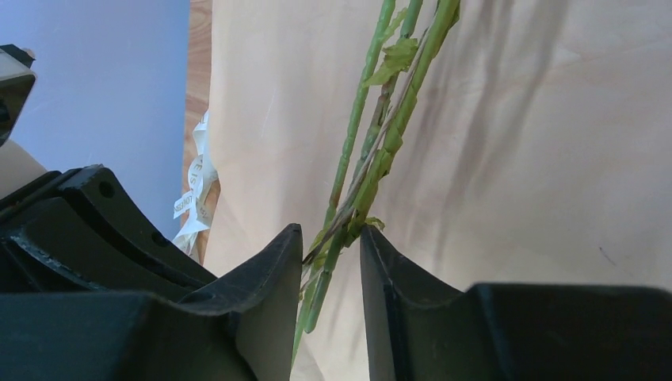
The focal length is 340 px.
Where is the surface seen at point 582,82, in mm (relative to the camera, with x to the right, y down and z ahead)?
(92, -39, 123)

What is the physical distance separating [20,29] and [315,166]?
44.4cm

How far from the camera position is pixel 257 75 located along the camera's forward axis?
1.029ft

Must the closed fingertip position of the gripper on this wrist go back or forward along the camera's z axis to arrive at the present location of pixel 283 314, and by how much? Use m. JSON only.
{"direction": "back", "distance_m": 0.055}

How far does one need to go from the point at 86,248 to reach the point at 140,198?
1.561 feet

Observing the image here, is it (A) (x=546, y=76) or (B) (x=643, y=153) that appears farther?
(A) (x=546, y=76)

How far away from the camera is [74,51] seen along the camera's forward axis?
451mm

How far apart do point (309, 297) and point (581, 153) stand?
12.5cm

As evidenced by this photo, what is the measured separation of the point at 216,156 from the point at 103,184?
0.777 feet

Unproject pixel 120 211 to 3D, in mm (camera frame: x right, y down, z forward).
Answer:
(-94, 10, 150)

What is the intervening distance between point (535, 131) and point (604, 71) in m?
0.03

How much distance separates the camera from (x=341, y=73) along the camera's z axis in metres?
0.23

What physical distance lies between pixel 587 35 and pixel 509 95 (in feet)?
0.10

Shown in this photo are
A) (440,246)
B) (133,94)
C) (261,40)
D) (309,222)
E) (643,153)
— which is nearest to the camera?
(643,153)

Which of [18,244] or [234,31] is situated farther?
[234,31]

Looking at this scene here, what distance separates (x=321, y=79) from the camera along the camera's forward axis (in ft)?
0.80

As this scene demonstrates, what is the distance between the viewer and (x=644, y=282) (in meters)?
0.11

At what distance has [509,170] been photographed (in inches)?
5.63

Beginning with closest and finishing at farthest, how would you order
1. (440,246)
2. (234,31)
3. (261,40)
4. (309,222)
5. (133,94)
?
1. (440,246)
2. (309,222)
3. (261,40)
4. (234,31)
5. (133,94)

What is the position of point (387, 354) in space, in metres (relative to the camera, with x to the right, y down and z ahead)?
(0.012, 0.036, 0.073)

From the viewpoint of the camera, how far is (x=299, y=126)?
0.27 meters

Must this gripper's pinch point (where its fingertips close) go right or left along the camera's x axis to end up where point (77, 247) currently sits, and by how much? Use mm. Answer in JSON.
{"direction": "left", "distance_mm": 90}

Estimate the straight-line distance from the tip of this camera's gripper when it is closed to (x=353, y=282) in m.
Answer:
0.09

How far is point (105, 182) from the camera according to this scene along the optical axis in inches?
5.90

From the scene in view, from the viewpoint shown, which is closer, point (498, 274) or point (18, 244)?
point (18, 244)

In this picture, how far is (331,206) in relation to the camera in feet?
0.78

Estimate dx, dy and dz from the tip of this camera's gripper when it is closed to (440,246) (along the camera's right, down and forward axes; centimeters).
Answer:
(6.0, 1.1, 2.3)
